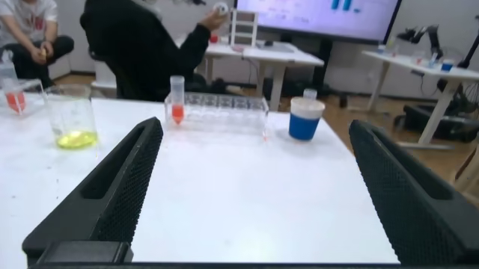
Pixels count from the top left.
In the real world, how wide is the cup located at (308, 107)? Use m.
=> 0.063
